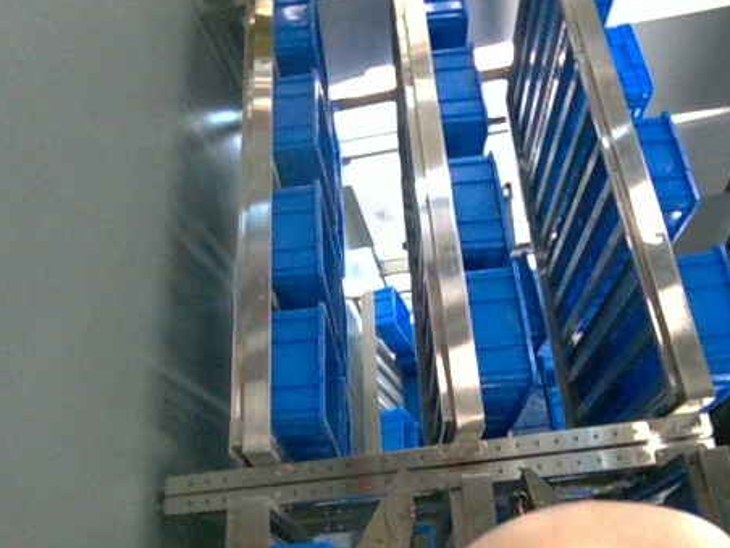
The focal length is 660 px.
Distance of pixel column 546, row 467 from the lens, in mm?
Roughly 1590 mm from the viewpoint.
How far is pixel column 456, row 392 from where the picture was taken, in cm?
Approximately 157.0 cm.
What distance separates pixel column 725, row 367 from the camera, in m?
1.541 m from the camera.
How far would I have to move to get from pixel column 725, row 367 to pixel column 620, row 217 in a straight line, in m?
Looks like 0.500 m.
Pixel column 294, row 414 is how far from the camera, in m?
About 1.706 m from the camera.
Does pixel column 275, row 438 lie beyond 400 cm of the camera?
no
